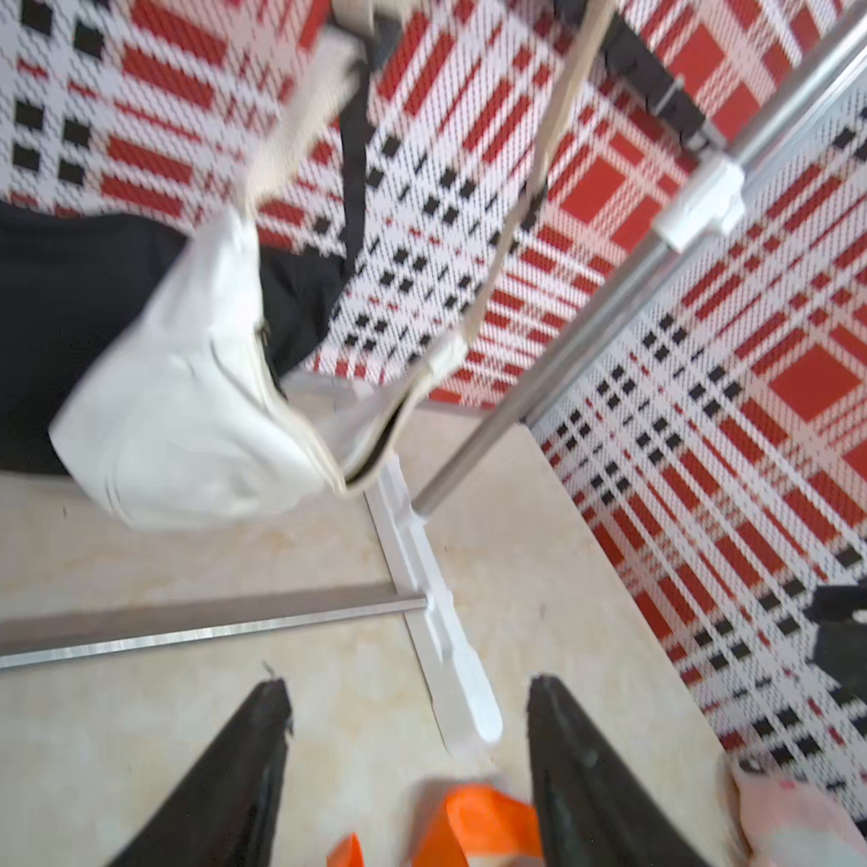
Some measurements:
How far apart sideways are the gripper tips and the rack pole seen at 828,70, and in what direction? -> My estimate is 23.3 centimetres right.
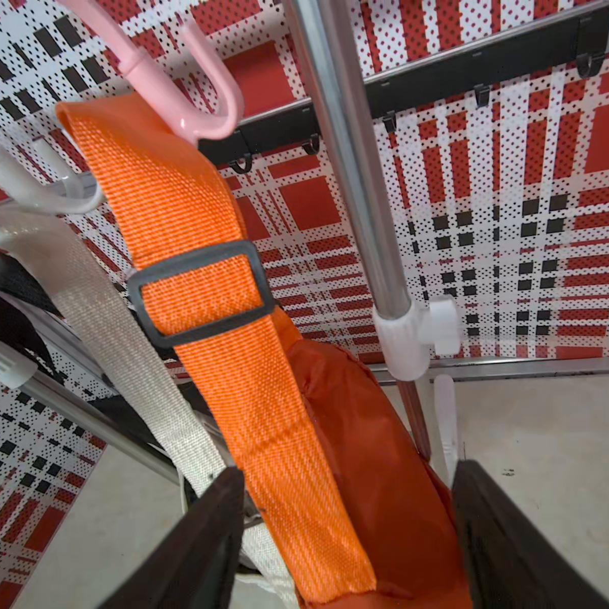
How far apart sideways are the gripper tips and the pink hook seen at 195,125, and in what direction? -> My estimate is 6.5 centimetres left.
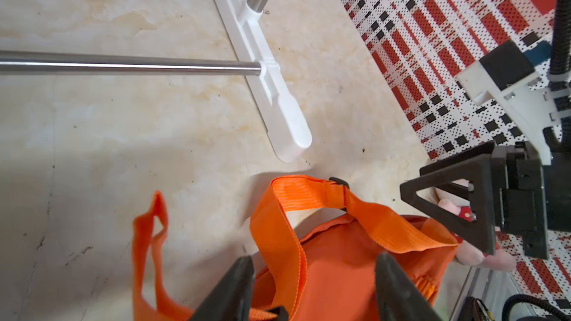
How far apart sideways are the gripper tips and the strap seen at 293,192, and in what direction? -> My estimate is 2.3 centimetres left.
